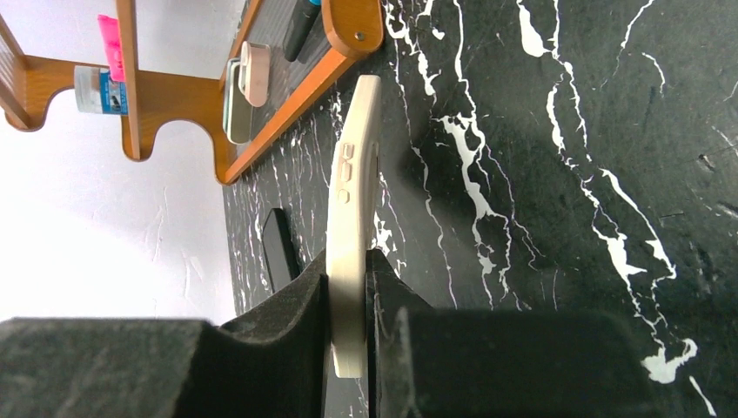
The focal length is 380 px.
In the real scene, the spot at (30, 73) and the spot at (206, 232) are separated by 39 centimeters, point to point.
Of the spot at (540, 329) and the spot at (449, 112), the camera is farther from the spot at (449, 112).
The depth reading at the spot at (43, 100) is 54 centimeters.
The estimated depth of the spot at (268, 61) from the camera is 42 centimeters.
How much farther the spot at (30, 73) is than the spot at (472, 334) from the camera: 51 centimeters.
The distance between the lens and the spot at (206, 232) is 82 centimeters.
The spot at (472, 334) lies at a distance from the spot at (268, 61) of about 44 centimeters.
